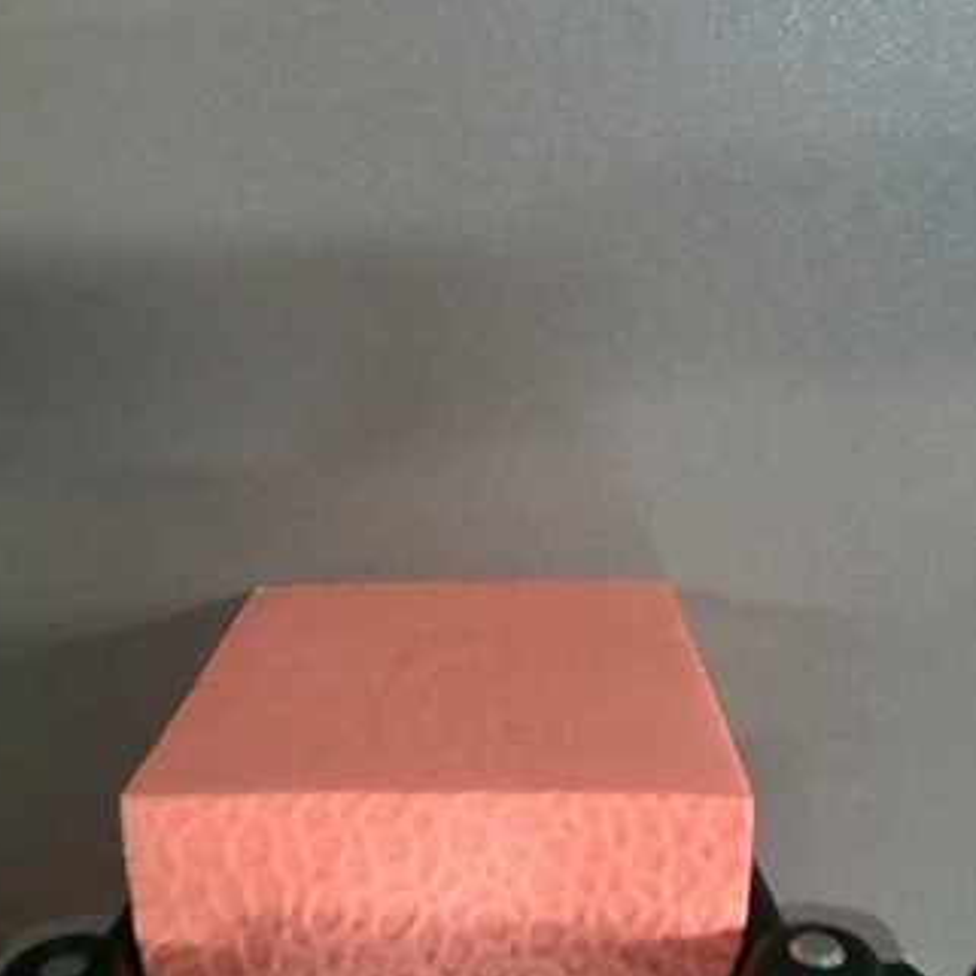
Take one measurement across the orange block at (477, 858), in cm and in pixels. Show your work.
Real span ≈ 5.9 cm
Edges: (129, 858), (749, 858)
Span in the image = 749 − 129 = 620 px
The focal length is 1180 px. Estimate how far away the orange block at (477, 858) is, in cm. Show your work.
Distance from the camera = focal length × real span ÷ span in the image = 1180 × 5.9 ÷ 620 = 11.2 cm
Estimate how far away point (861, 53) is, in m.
0.150
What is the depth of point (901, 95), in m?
0.151
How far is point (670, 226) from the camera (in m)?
0.154
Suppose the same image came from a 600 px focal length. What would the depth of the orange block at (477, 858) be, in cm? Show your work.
Distance from the camera = focal length × real span ÷ span in the image = 600 × 5.9 ÷ 620 = 5.7 cm
